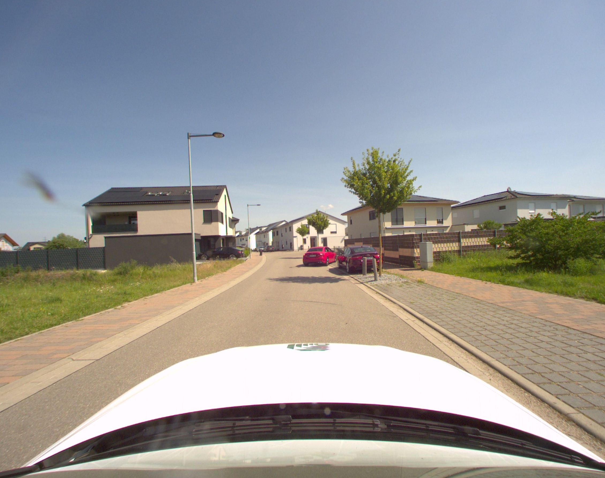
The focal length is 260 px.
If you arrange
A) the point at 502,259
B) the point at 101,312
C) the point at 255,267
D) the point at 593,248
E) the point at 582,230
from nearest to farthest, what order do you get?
the point at 101,312, the point at 593,248, the point at 582,230, the point at 502,259, the point at 255,267

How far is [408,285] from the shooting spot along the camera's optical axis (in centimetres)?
886

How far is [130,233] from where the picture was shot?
27734 mm

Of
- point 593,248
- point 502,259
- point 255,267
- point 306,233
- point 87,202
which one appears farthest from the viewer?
point 306,233

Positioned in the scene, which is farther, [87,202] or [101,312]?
[87,202]

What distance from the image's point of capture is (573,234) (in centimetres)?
837

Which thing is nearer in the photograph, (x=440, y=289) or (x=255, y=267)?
(x=440, y=289)

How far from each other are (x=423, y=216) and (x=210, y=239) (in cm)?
2625

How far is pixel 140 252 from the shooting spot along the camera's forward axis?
1002 inches

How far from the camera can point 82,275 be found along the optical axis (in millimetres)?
22895

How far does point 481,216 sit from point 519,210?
5.32 m

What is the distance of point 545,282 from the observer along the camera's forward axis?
7.17 metres

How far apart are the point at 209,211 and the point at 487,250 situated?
2535 centimetres

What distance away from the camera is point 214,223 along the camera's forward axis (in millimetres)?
28723

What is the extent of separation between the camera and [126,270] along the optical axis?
23.2 m

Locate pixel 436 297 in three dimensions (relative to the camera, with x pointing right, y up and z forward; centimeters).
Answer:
(346, -151, 663)

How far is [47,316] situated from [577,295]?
1203cm

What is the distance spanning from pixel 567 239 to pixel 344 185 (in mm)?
8268

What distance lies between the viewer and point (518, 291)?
6641 mm

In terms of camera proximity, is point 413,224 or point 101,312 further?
point 413,224

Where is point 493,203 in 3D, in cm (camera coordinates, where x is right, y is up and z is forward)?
(2627, 485, 3568)

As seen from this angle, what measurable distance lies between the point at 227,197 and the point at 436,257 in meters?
28.2

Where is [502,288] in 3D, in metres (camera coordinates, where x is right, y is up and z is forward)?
(5.58, -1.37, 7.16)
